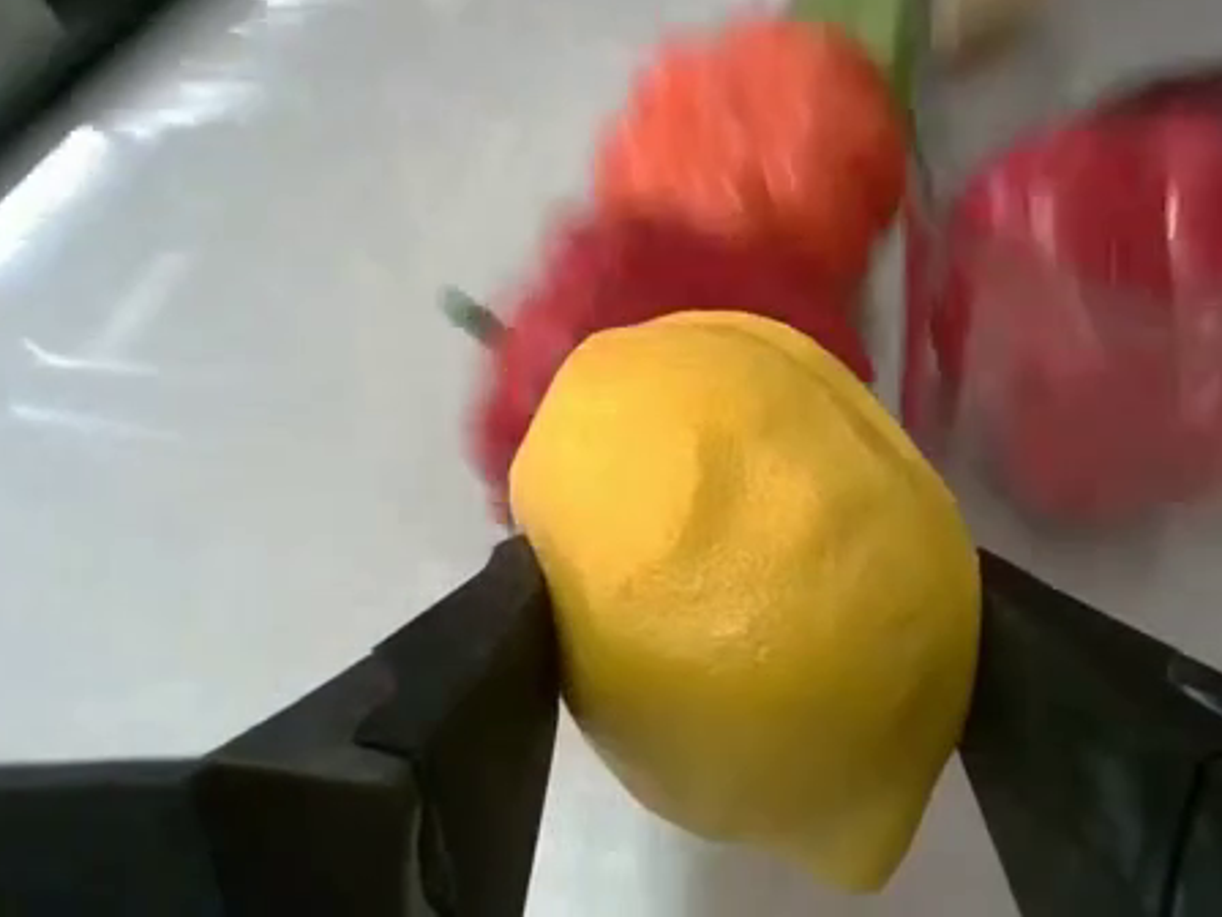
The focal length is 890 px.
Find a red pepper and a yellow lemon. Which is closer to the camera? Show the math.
Red pepper: at (634, 271), depth: about 15.4 cm
Yellow lemon: at (735, 508), depth: about 8.1 cm
Depths: 8.1 < 15.4
Closer: yellow lemon
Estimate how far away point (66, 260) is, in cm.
28.9
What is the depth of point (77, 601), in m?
0.207
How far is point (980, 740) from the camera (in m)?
0.091
